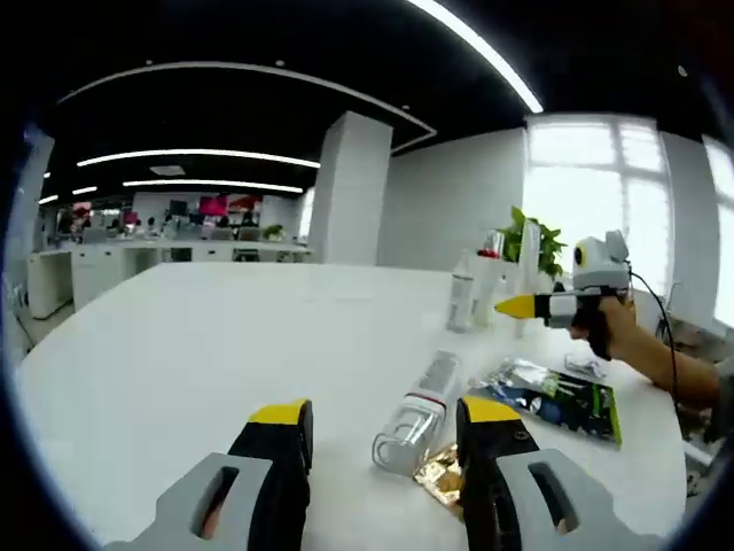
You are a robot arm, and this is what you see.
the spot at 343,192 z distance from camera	2.69 metres
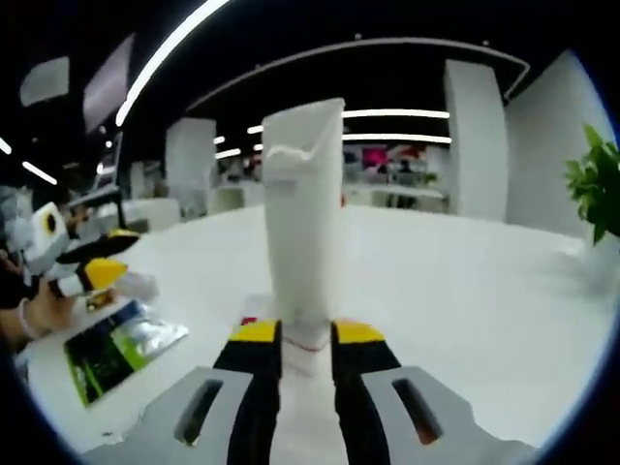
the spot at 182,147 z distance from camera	3.52 metres
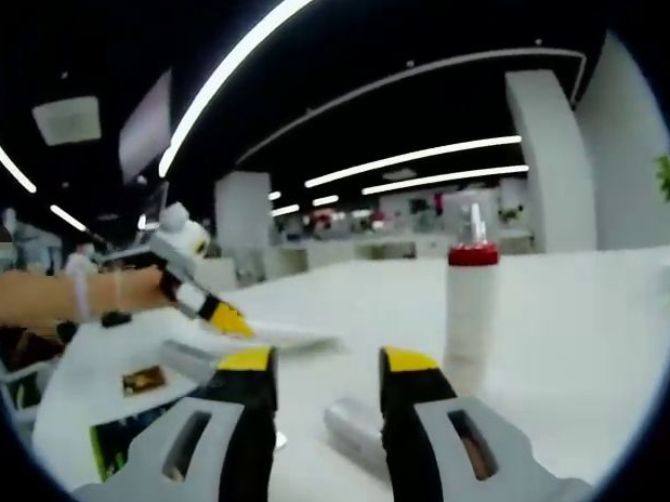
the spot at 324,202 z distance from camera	4.92 metres
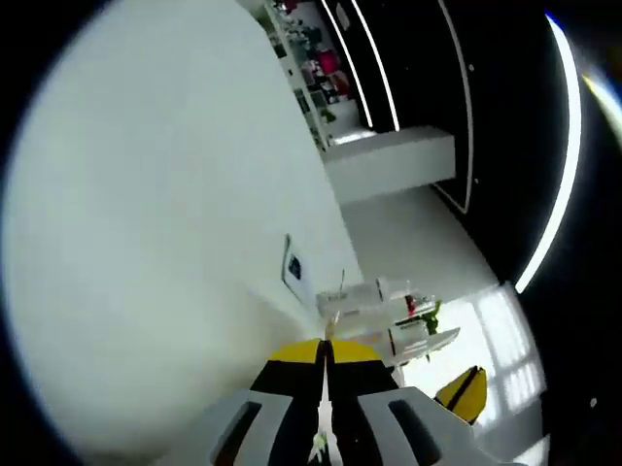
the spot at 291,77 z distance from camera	1.61 metres
